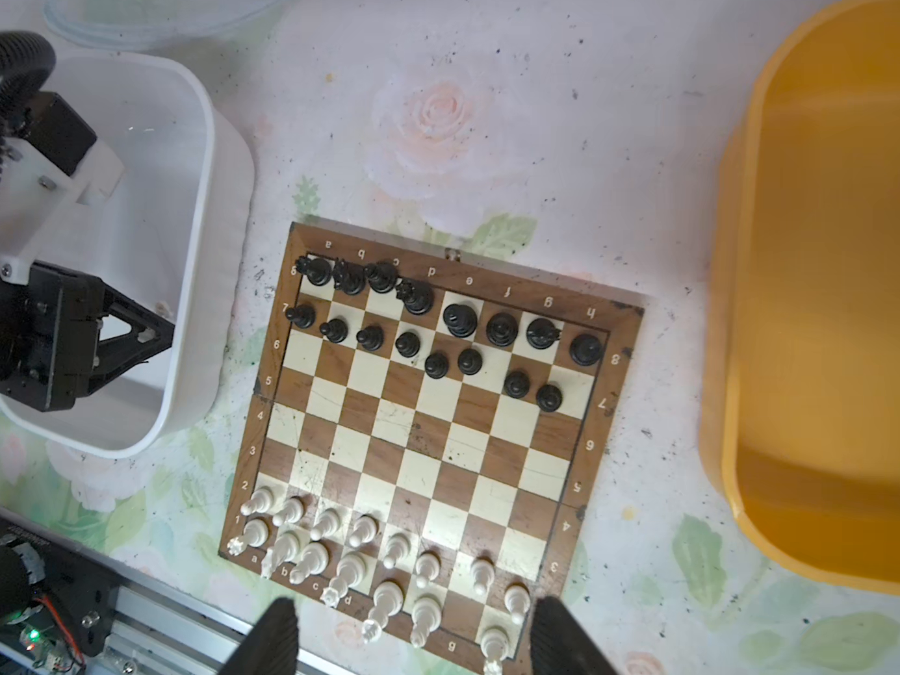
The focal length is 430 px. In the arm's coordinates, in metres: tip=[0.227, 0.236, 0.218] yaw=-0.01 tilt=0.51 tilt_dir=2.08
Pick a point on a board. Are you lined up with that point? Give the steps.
Board: at (467, 470)
Spot straight below the gripper: (489, 445)
Offset right in the picture: about -0.014 m
Offset up in the picture: about -0.015 m
Picture right, in the arm's axes = (cos(yaw), sin(yaw)) = (cos(-0.01), sin(-0.01)) = (1.000, -0.010)
Picture up, in the arm's axes = (-sin(yaw), cos(yaw)) = (0.010, 1.000)
Move = offset right * picture right + offset up * picture up = -0.014 * (1.000, -0.010) + (-0.015) * (0.010, 1.000) = (-0.014, -0.015) m
Goal = tip + move = (0.227, 0.236) + (-0.014, -0.015) = (0.213, 0.221) m
Length of the move = sqrt((-0.014)^2 + (-0.015)^2) = 0.021 m
Lined up (within 0.02 m)? 0.021 >= 0.02, so no
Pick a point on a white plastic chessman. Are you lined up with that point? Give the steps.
White plastic chessman: at (389, 597)
Spot straight below the gripper: (489, 445)
Offset right in the picture: about -0.064 m
Offset up in the picture: about -0.096 m
Picture right, in the arm's axes = (cos(yaw), sin(yaw)) = (cos(-0.01), sin(-0.01)) = (1.000, -0.010)
Picture up, in the arm's axes = (-sin(yaw), cos(yaw)) = (0.010, 1.000)
Move = offset right * picture right + offset up * picture up = -0.064 * (1.000, -0.010) + (-0.096) * (0.010, 1.000) = (-0.065, -0.095) m
Goal = tip + move = (0.227, 0.236) + (-0.065, -0.095) = (0.162, 0.141) m
Length of the move = sqrt((-0.065)^2 + (-0.095)^2) = 0.115 m
Lined up (within 0.02 m)? 0.115 >= 0.02, so no
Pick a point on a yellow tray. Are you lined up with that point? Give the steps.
Yellow tray: at (874, 423)
Spot straight below the gripper: (489, 445)
Offset right in the picture: about 0.212 m
Offset up in the picture: about 0.019 m
Picture right, in the arm's axes = (cos(yaw), sin(yaw)) = (cos(-0.01), sin(-0.01)) = (1.000, -0.010)
Picture up, in the arm's axes = (-sin(yaw), cos(yaw)) = (0.010, 1.000)
Move = offset right * picture right + offset up * picture up = 0.212 * (1.000, -0.010) + 0.019 * (0.010, 1.000) = (0.212, 0.017) m
Goal = tip + move = (0.227, 0.236) + (0.212, 0.017) = (0.439, 0.253) m
Length of the move = sqrt(0.212^2 + 0.017^2) = 0.213 m
Lined up (within 0.02 m)? 0.213 >= 0.02, so no
